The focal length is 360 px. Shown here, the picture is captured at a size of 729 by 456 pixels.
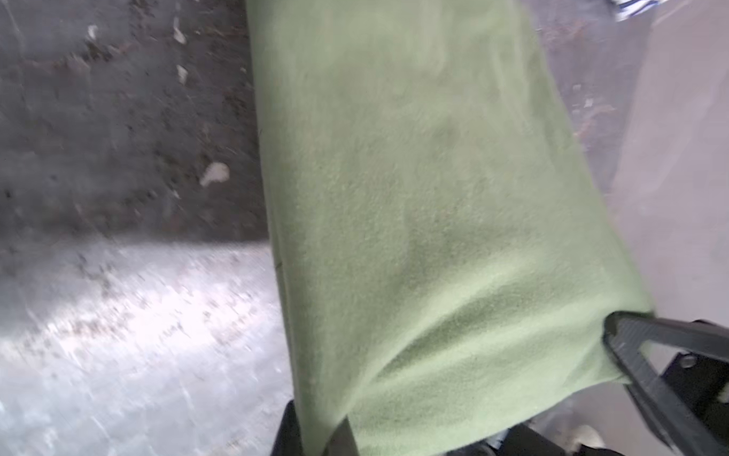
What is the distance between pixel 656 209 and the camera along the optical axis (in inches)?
24.10

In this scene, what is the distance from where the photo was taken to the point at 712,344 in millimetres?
189

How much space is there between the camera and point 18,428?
112 millimetres

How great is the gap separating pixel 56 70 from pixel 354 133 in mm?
100

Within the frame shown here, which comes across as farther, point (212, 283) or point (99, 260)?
point (212, 283)

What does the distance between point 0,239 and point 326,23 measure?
0.427 feet

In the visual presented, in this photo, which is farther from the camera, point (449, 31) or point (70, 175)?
point (449, 31)

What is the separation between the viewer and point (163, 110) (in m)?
0.129

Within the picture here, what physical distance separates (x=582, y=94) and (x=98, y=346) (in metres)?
0.493

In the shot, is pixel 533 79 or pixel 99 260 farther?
pixel 533 79

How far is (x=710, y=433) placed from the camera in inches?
7.14

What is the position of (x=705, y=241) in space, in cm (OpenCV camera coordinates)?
(47.7, 1.8, 58.4)

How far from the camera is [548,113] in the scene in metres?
0.225

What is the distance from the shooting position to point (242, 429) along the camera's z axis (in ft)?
0.596

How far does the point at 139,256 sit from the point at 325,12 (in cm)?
11.3

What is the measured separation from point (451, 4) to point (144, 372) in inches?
8.50

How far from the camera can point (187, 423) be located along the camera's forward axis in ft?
0.520

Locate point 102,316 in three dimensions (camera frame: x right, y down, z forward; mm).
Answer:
(-101, 32, 125)

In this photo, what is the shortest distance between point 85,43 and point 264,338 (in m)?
0.140

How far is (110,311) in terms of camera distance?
12.7 centimetres

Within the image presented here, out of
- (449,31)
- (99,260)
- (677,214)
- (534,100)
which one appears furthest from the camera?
(677,214)

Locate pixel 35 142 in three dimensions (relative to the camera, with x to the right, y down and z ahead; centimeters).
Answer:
(-10.7, -2.6, 10.2)

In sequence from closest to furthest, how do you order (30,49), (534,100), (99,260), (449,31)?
(30,49) < (99,260) < (449,31) < (534,100)
